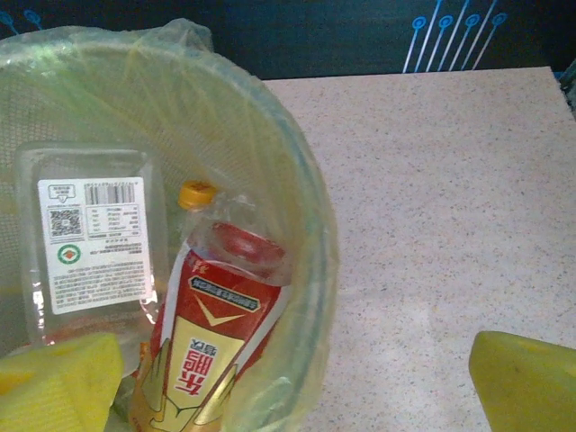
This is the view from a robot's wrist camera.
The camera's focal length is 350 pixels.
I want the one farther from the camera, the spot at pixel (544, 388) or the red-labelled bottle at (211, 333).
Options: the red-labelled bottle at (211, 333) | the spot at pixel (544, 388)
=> the red-labelled bottle at (211, 333)
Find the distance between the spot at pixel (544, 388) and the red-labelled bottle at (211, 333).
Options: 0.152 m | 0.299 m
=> 0.152 m
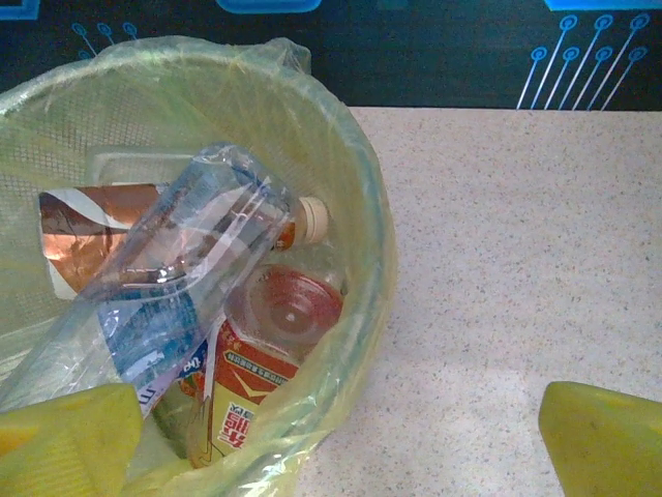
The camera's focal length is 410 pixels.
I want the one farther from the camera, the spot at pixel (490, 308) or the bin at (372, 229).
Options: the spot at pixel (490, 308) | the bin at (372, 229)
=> the spot at pixel (490, 308)
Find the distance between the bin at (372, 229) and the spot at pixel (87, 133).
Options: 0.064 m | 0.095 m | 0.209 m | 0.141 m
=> 0.209 m
